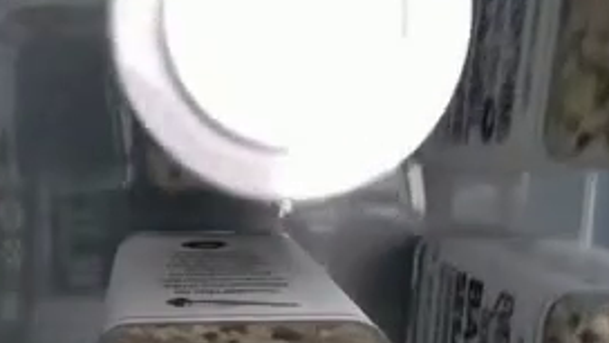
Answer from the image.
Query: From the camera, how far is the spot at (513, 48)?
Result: 146 millimetres
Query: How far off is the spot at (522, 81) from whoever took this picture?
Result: 140 millimetres
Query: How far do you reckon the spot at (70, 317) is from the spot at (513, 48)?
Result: 131 millimetres
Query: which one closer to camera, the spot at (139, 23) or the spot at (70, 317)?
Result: The spot at (139, 23)
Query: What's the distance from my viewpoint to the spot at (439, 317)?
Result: 186 millimetres
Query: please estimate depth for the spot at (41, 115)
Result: 192 millimetres
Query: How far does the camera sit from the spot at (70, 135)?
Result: 193 millimetres
